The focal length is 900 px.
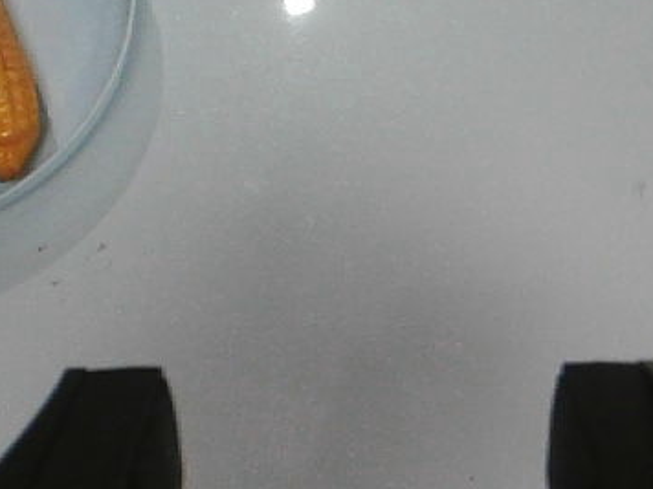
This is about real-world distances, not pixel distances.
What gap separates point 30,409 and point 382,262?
0.136 metres

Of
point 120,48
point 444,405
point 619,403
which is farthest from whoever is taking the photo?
point 120,48

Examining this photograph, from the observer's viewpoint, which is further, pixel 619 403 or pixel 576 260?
pixel 576 260

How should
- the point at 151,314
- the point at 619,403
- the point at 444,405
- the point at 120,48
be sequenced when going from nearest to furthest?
1. the point at 619,403
2. the point at 444,405
3. the point at 151,314
4. the point at 120,48

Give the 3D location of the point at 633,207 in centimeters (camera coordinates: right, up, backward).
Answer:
(11.2, 1.3, -32.9)

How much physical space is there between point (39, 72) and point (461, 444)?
221 millimetres

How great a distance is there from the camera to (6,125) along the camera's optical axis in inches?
12.95

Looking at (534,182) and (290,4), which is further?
(290,4)

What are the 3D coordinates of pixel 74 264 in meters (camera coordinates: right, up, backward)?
(-0.095, -0.007, -0.344)

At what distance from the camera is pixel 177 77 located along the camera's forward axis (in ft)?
1.193

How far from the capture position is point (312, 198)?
34.2 centimetres

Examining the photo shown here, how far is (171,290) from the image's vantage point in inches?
13.29

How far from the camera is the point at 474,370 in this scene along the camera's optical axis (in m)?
0.318

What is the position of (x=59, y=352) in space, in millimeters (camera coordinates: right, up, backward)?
(-97, -39, -335)

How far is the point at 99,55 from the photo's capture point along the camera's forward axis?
36.8 cm

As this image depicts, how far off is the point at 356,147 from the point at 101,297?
0.365 feet

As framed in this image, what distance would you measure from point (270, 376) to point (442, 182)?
0.096m

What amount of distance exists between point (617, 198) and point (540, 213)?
2.9 centimetres

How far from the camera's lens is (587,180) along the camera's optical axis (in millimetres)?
334

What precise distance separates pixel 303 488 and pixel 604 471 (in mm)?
231

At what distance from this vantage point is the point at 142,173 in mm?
352

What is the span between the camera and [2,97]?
33.0 centimetres
